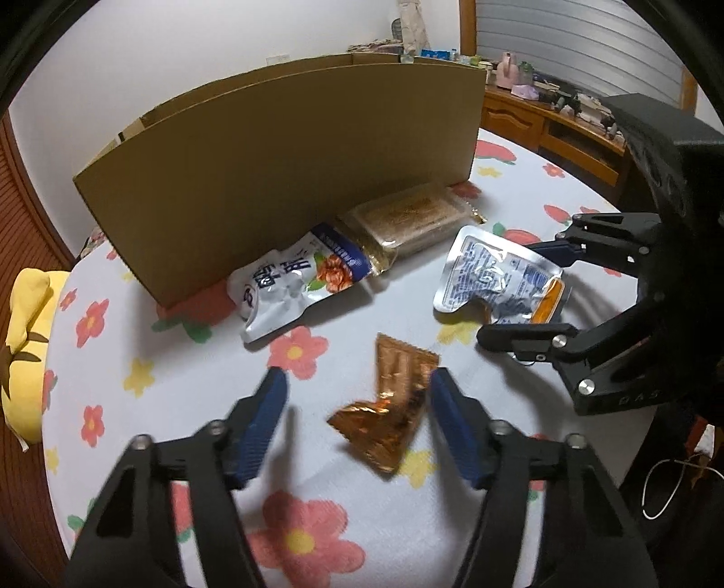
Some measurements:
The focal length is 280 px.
The camera sees point x=352, y=439 at a depth of 11cm.
Of point x=196, y=322 and point x=477, y=493, the more remote from the camera is point x=196, y=322.
Between point x=361, y=413 and point x=465, y=429, the one lying at greater depth is point x=361, y=413.
Of the two, point x=237, y=102 and point x=597, y=294, the farther is point x=597, y=294.
